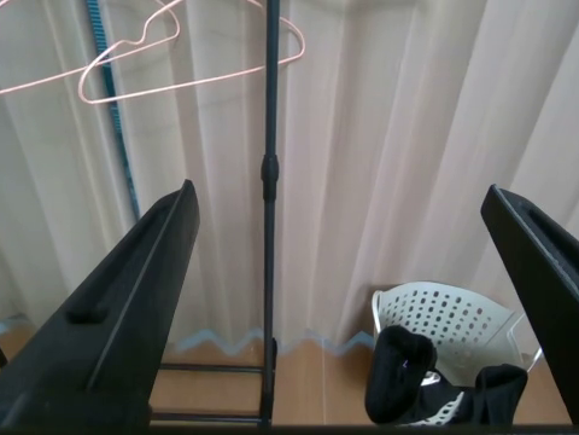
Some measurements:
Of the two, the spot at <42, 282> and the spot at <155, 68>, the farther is the spot at <42, 282>.
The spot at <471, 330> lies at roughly 125 cm from the camera.
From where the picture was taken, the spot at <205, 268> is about 120 cm away.
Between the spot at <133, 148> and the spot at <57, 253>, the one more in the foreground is the spot at <133, 148>.
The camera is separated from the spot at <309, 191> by 103 cm.
